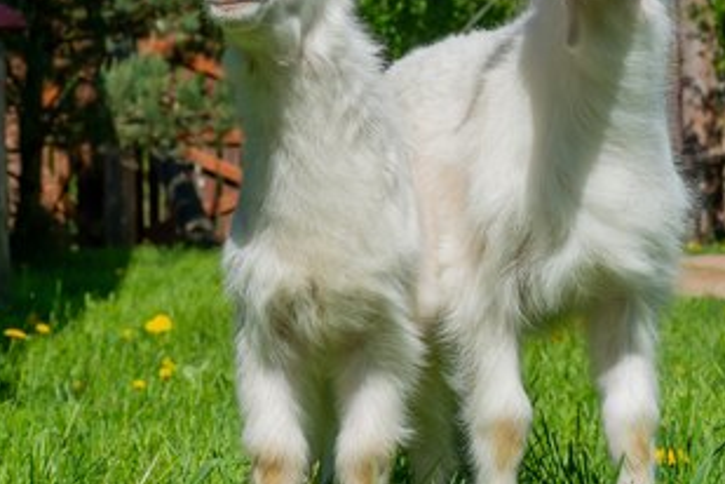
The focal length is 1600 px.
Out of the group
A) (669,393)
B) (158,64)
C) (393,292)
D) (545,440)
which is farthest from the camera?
(158,64)

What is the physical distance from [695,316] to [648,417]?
477 cm

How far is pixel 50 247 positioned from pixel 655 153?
38.5 ft

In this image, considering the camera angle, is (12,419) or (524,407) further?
(12,419)

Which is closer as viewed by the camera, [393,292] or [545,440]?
[393,292]

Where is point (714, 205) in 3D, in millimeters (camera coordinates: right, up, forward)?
(4312, 440, 19355)

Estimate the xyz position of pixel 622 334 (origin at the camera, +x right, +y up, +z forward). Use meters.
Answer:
(0.53, -0.19, 3.27)

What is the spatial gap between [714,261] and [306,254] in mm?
11459

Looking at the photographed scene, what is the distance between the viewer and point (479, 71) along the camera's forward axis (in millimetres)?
3635

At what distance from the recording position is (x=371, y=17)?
25.7 meters

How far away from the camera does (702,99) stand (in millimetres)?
17478

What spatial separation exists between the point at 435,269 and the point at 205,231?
54.6 ft

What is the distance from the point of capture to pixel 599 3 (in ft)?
10.6

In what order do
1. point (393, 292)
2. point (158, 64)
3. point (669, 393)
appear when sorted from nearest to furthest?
point (393, 292)
point (669, 393)
point (158, 64)

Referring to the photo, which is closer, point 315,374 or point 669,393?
point 315,374

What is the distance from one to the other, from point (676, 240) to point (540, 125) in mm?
383

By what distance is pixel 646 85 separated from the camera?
10.7ft

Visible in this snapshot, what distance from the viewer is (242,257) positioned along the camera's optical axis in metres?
3.12

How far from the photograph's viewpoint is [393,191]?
315 centimetres

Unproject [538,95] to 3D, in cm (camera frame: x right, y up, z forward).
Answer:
(37, 30, 330)

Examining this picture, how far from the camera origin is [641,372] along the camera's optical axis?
10.6 feet

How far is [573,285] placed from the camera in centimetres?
321

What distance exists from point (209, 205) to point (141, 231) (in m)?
1.22
